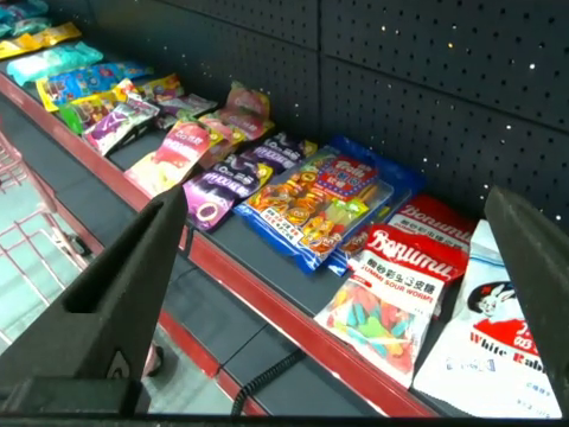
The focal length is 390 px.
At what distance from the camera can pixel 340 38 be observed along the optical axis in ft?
1.89

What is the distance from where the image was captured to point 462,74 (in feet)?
1.58

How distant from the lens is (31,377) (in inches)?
2.63

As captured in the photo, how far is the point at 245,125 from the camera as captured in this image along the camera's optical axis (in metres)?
0.76

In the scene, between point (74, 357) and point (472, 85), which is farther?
point (472, 85)

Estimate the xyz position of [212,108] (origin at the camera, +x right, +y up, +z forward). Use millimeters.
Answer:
(-150, 224, 849)

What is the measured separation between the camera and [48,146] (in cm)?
147.8

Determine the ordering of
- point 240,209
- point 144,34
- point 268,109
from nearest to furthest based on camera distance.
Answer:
1. point 240,209
2. point 268,109
3. point 144,34

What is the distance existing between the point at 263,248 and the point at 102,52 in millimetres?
869

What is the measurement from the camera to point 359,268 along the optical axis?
0.48 m

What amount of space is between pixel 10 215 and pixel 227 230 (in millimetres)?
1179

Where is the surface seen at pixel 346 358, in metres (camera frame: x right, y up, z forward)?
(0.073, -0.167, 0.445)

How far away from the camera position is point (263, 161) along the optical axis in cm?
67.3

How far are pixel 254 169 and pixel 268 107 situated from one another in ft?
0.59

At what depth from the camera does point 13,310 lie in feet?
3.65

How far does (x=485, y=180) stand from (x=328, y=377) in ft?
1.69

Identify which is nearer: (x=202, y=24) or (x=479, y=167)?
(x=479, y=167)

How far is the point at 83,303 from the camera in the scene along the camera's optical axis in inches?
3.31

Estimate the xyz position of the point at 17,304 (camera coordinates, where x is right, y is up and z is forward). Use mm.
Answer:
(-734, -251, 1125)

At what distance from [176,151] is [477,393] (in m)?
0.57

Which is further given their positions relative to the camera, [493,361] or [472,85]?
[472,85]

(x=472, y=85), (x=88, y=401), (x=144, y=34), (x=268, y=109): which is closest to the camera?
(x=88, y=401)

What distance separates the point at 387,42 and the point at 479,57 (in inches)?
4.99
